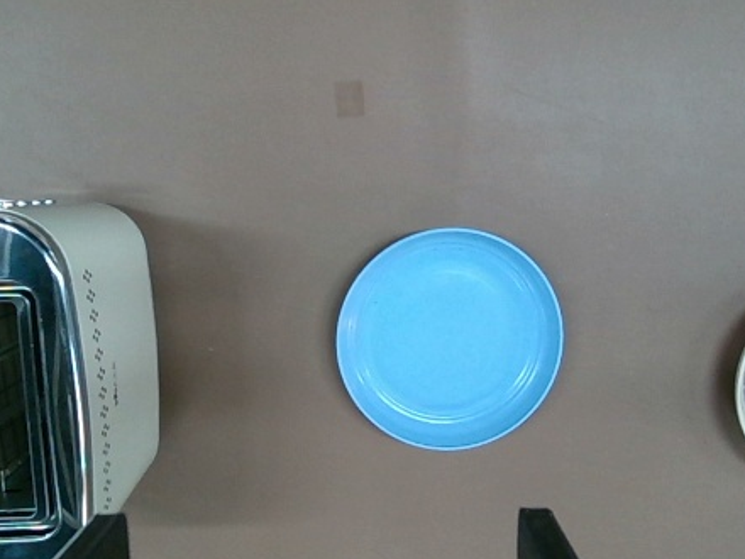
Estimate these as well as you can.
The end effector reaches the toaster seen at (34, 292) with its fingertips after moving 19.1 centimetres to the left, 3.2 centimetres up and 23.1 centimetres forward.
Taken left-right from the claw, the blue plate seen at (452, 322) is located 8.4 centimetres to the right.
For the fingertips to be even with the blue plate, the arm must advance 42.1 centimetres.
